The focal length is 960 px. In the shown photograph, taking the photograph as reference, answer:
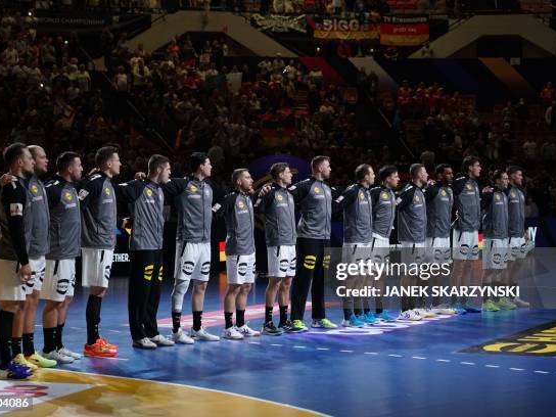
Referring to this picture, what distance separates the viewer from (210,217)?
41.5 ft

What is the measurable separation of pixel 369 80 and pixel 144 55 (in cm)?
683

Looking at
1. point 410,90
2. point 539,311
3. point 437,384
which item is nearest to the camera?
point 437,384

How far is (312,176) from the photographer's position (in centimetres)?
1379

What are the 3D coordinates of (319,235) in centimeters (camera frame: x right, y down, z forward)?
(59, 38, 1359)

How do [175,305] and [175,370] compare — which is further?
[175,305]

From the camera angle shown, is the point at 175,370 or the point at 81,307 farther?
the point at 81,307

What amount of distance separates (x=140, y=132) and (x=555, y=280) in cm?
1172

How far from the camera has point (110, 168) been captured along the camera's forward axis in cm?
1157

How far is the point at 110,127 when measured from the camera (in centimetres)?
2377

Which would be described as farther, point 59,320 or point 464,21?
point 464,21

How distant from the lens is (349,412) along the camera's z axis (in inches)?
327

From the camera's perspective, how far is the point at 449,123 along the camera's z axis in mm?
27664

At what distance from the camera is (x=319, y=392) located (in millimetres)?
9122

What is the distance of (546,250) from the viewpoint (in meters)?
24.2

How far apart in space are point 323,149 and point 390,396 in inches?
671

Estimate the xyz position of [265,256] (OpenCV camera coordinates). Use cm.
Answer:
(-28, 105, 2123)

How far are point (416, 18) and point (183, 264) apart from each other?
68.9 feet

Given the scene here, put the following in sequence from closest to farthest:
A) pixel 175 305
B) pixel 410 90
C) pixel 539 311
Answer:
pixel 175 305, pixel 539 311, pixel 410 90

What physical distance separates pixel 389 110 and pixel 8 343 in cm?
2048

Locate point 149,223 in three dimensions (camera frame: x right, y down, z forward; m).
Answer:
(-1.60, 0.18, 11.91)

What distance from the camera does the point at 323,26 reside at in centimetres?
3086

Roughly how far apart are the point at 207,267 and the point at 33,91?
42.0ft
